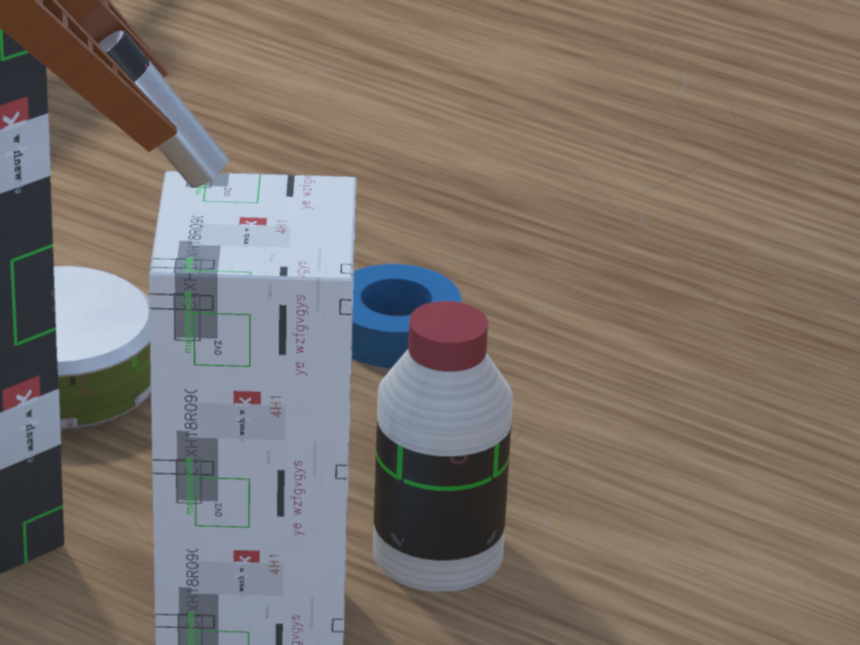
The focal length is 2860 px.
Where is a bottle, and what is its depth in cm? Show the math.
Location: (442, 454)
Edge pixels: (436, 591), (449, 301)
Apparent span = sqrt((449 - 436)**2 + (591 - 301)**2) = 290 px
Actual span ~ 11.6 cm
Depth = focal length * actual span / apparent span = 2860 * 11.6 / 290 = 114.4 cm
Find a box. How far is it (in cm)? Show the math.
Location: (252, 408)
Edge pixels: (151, 407), (349, 413)
Apparent span = sqrt((349 - 151)**2 + (413 - 407)**2) = 198 px
Actual span ~ 6.8 cm
Depth = focal length * actual span / apparent span = 2860 * 6.8 / 198 = 98.2 cm
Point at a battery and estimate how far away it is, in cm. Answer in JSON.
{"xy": [190, 135], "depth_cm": 83.7}
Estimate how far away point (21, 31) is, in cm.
78.4
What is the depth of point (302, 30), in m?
1.537
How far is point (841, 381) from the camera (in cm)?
126.2
